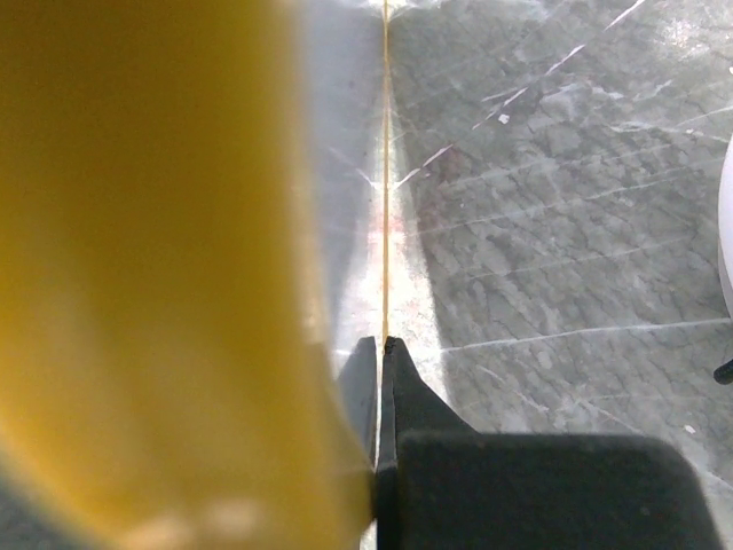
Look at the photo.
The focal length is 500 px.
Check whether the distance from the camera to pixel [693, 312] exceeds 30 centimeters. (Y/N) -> N
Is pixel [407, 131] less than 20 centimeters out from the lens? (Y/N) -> N
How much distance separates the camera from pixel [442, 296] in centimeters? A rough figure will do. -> ~31 centimeters
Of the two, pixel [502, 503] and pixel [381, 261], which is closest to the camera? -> pixel [502, 503]
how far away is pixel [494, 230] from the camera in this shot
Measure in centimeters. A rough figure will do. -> ~30 centimeters
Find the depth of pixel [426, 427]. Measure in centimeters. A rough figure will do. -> ~8 centimeters
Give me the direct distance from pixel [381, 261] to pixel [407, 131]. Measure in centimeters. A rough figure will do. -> ~10 centimeters
